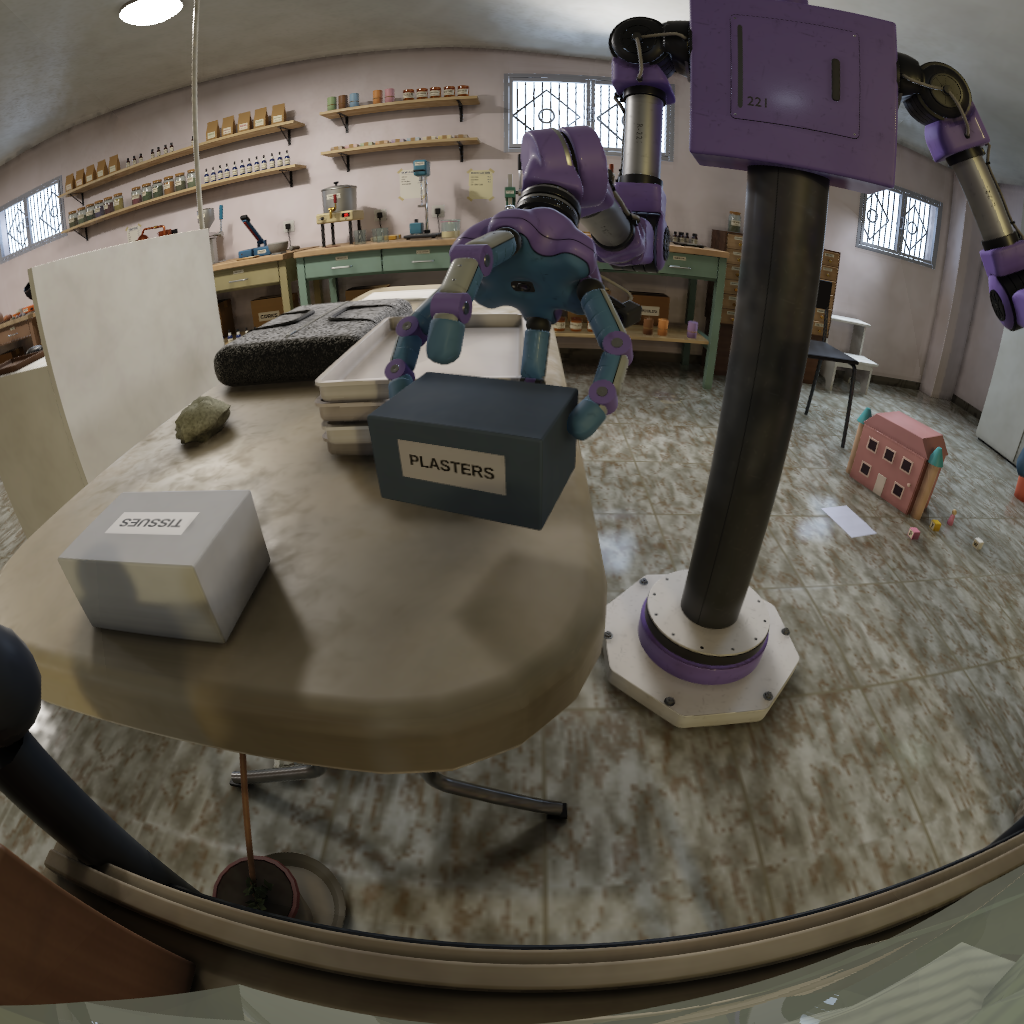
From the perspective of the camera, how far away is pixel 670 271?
2.701 meters

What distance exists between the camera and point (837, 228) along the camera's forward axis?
2.932 m

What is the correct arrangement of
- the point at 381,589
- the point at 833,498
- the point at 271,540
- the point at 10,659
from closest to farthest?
the point at 10,659, the point at 381,589, the point at 271,540, the point at 833,498

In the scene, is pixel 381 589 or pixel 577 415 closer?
pixel 577 415

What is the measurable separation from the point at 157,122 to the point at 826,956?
4.787 m

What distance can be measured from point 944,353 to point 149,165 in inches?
249.05

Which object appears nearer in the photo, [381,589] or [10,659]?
[10,659]

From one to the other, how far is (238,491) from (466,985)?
0.361 m

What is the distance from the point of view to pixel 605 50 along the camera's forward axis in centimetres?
228.1

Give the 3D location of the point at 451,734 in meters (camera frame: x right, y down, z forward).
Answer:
(-0.037, 0.134, 0.300)

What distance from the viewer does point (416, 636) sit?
0.348m

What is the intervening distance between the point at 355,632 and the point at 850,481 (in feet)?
7.885

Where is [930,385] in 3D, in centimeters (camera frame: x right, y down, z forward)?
(346.5, -104.7, 335.1)

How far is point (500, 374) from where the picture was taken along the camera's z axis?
592 millimetres

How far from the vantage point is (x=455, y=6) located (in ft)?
5.852

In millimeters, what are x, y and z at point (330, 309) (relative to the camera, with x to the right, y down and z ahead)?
(-383, -427, 1019)

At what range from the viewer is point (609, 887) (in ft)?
2.553

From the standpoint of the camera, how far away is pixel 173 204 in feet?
9.570

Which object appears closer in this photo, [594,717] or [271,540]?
[271,540]

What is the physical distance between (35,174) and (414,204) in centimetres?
362.9

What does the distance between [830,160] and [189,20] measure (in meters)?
2.892

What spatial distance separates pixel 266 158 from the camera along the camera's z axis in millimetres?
2806

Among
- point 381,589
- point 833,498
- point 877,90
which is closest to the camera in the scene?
point 381,589
